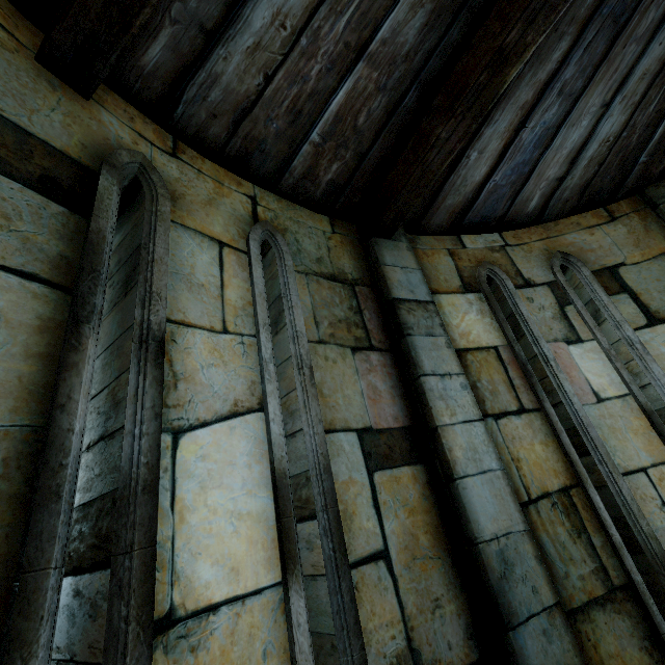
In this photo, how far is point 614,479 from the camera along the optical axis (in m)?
2.64

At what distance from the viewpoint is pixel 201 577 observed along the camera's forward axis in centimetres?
125

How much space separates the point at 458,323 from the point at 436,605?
2.20m

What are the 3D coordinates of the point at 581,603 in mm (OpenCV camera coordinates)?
(1643, 1787, 2195)

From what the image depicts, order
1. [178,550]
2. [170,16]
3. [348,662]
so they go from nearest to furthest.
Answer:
[178,550]
[348,662]
[170,16]

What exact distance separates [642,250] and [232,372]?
4497 mm

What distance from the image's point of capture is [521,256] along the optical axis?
12.6 feet

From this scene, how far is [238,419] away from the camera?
1.67 m

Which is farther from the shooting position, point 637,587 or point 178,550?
point 637,587

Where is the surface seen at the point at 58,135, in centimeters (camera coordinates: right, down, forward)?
(-131, -94, 159)

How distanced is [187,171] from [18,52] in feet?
2.93

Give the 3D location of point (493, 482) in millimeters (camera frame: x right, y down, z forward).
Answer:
(1104, 1033, 2287)

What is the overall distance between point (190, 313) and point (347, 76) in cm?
189

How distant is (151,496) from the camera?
1.21 meters

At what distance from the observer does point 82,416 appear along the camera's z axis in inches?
47.0

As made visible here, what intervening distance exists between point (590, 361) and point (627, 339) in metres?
0.46

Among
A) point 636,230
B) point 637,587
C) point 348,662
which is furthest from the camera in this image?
point 636,230

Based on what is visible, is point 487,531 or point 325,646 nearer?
point 325,646

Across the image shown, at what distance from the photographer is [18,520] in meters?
0.95

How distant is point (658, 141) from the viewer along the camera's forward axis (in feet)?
10.7

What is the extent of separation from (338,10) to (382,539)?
304 centimetres

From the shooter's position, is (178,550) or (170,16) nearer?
(178,550)

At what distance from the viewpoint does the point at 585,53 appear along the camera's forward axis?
241 cm
